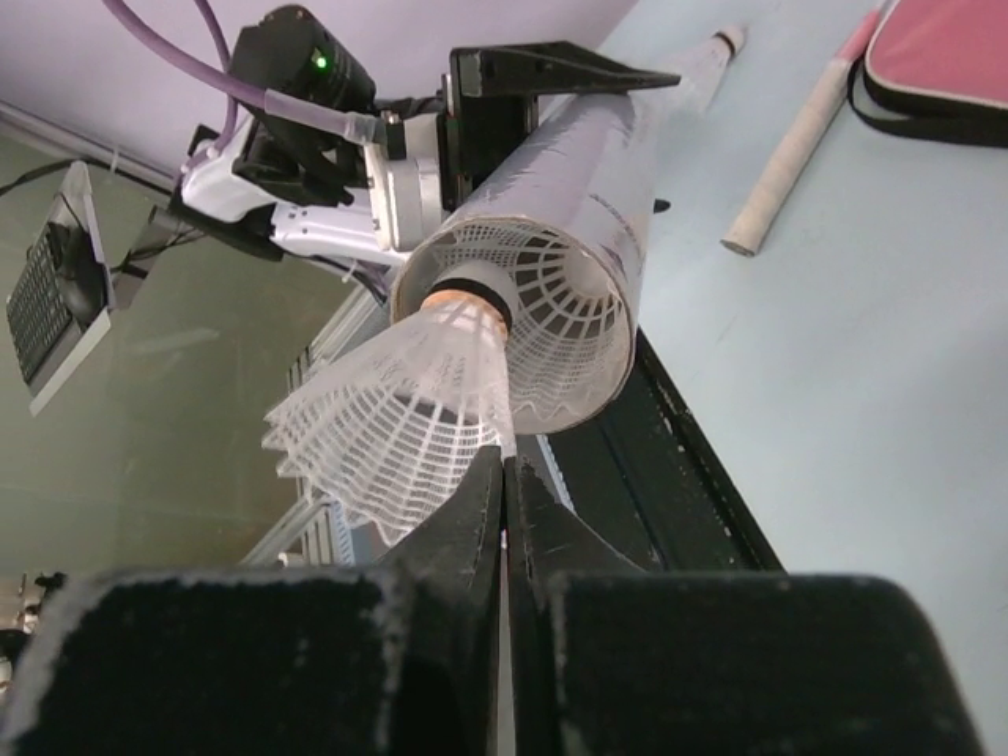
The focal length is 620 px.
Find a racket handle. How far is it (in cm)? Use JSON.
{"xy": [796, 148], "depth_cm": 48.8}
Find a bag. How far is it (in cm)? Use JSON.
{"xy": [933, 66], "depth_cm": 42.4}
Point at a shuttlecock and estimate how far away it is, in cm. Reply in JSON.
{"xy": [386, 426], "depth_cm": 16.3}
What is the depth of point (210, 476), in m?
1.82
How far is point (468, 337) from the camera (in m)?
0.16
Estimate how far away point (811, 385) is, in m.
0.45
